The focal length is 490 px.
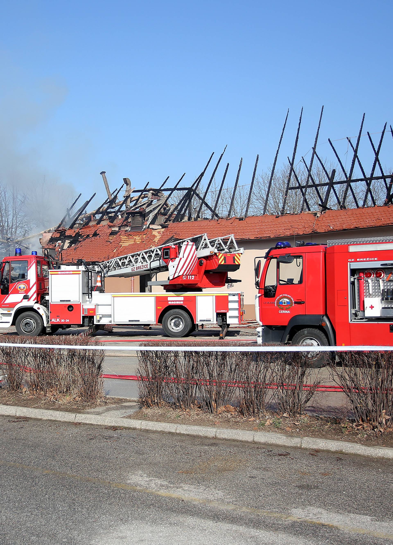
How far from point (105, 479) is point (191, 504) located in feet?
3.24

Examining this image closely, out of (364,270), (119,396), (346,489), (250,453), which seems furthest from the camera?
(364,270)

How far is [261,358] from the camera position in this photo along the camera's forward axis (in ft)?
20.7

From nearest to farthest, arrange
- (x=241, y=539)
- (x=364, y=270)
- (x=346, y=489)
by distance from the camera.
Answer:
(x=241, y=539) < (x=346, y=489) < (x=364, y=270)

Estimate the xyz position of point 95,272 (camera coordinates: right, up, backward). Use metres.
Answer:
(-3.94, 0.00, -19.00)

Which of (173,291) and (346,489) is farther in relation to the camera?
(173,291)

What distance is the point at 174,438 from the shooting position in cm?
589

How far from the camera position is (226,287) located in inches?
955

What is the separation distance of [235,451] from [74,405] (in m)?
3.00

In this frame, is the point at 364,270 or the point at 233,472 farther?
the point at 364,270

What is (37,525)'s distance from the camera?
12.1ft

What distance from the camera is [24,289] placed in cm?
1794

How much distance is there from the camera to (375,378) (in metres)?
5.64

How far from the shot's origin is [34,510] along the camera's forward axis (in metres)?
3.93

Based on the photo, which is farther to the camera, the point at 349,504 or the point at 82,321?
the point at 82,321

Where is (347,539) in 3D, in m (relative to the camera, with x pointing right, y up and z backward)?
(1.05, -1.86, -3.40)

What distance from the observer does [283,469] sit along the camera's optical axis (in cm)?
477

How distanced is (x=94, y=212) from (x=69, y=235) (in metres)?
3.93

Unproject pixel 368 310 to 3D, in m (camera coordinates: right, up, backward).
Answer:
(3.58, -0.80, -10.19)

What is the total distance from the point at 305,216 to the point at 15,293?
1308 centimetres

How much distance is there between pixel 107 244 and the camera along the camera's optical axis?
2630cm

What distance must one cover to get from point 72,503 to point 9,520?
1.66 ft

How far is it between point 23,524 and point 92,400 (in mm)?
3695
